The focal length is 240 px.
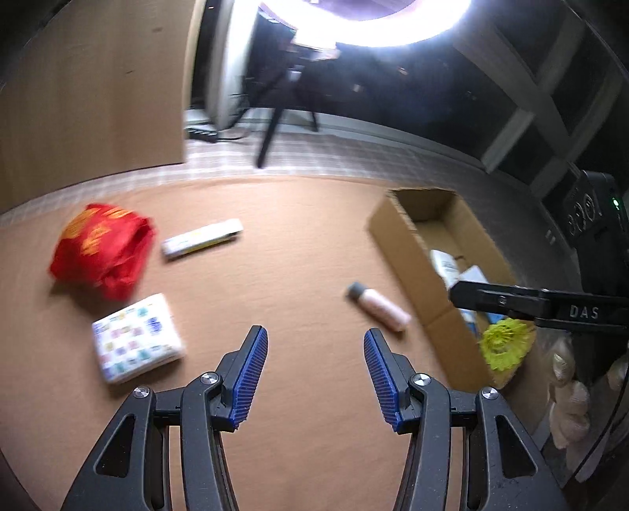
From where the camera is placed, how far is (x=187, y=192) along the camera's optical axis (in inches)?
10.23

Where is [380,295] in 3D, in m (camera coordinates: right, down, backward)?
(0.067, 0.030, -0.237)

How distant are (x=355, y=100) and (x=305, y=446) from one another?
58.2cm

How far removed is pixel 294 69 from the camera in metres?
0.26

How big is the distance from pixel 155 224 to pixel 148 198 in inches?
1.86

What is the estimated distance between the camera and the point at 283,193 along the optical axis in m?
0.30

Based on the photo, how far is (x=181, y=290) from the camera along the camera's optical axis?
199 mm

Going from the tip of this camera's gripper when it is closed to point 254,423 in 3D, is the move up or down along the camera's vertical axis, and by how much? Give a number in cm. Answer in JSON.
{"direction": "down", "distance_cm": 8.6}

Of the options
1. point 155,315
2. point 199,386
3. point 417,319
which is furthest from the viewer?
point 417,319

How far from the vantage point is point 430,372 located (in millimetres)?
218

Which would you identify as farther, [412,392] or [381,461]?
[381,461]

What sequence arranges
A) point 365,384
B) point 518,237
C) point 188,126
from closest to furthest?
point 365,384 → point 188,126 → point 518,237

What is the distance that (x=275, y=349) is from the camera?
19.7 cm

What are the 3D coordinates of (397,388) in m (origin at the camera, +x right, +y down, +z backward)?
(0.030, 0.044, -0.075)

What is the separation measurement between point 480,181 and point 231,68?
29.52 inches

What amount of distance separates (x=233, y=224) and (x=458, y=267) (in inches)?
12.10

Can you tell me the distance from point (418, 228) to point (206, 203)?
29.6 centimetres

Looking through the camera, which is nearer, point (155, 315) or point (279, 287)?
point (155, 315)

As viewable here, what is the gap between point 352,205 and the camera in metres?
0.33

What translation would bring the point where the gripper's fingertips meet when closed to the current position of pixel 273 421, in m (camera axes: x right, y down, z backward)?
(-0.032, 0.086, -0.028)

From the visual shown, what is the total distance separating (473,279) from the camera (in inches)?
10.47

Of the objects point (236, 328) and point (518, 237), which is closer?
point (236, 328)

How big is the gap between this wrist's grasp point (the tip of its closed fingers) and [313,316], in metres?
0.09

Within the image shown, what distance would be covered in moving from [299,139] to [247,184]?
174 mm

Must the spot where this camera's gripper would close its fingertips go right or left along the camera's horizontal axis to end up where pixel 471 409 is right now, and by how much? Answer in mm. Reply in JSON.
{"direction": "right", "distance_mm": 57}

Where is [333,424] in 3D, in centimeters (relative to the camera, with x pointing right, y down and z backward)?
(1.6, 13.0, -16.7)

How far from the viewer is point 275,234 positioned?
0.861ft
